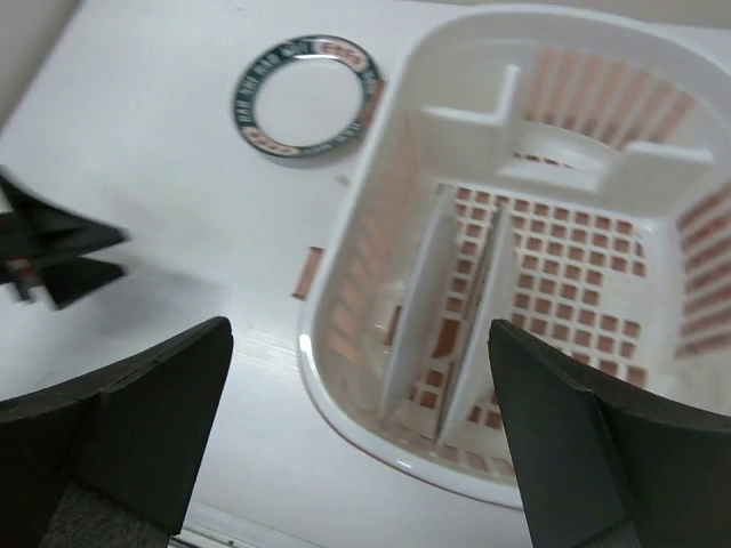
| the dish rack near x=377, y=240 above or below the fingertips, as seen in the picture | Above. |
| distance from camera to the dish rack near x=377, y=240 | 42cm. |
